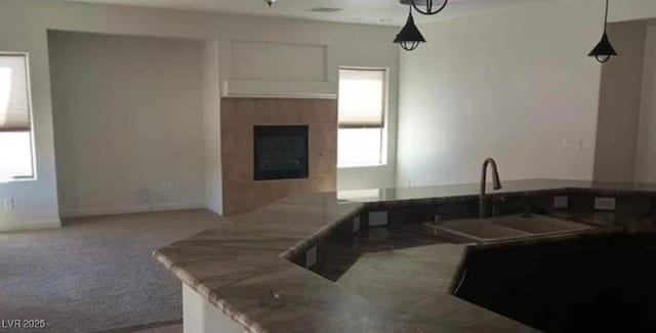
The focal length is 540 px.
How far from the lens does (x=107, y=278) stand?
471 cm

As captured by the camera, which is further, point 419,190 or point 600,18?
point 600,18

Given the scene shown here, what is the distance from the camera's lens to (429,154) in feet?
25.6

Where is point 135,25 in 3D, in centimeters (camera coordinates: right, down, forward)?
(-238, -175, 663)

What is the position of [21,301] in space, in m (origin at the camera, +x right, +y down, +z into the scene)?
(-2.37, 1.05, 4.14)

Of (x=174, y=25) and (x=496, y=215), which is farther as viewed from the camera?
(x=174, y=25)

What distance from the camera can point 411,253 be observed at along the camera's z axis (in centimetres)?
249

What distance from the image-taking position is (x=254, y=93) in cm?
715

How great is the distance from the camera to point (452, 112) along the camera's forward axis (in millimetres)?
7359

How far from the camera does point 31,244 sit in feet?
18.9

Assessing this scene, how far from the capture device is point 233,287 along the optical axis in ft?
5.33

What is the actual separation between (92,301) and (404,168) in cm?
525

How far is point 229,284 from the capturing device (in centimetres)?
165

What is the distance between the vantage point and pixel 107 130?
24.1ft

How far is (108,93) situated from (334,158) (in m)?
3.26

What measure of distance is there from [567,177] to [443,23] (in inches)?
112

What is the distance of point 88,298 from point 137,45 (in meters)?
4.21

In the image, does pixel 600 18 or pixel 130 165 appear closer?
pixel 600 18

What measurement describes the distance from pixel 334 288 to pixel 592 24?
5038 millimetres

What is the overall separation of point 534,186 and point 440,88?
4010mm

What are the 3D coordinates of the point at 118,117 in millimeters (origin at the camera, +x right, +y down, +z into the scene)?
(-2886, -677, 7375)

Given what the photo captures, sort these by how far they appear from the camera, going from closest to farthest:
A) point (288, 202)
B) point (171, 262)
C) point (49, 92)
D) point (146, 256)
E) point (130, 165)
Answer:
point (171, 262), point (288, 202), point (146, 256), point (49, 92), point (130, 165)

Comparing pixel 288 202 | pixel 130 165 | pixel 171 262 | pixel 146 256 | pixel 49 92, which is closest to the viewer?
pixel 171 262
